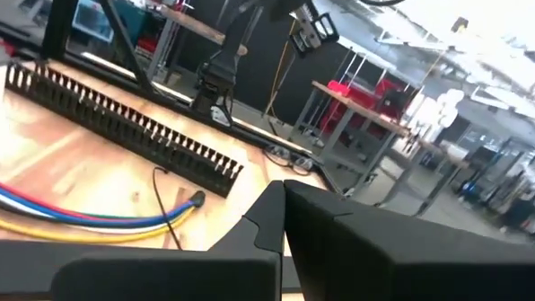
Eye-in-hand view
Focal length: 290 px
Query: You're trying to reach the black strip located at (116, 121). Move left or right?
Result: Left.
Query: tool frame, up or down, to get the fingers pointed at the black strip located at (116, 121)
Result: Down.
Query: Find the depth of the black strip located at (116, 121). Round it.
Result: 46 cm.
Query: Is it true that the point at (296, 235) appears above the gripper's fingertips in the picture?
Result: No.
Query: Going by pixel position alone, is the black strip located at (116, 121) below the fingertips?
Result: No.
